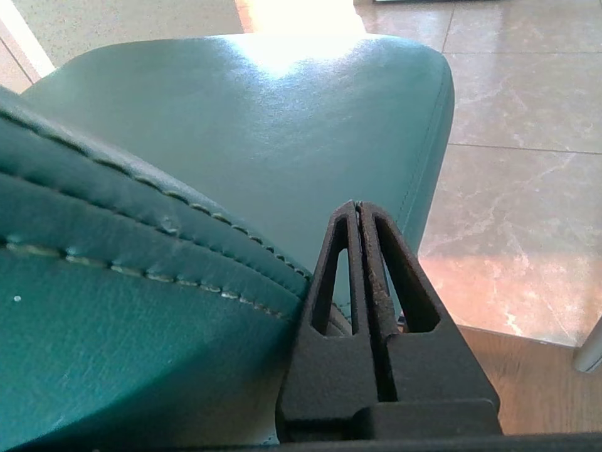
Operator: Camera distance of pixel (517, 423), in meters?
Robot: 0.656
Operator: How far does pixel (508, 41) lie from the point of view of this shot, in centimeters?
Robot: 153.5
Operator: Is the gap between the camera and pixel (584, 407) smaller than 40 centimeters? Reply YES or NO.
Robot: NO
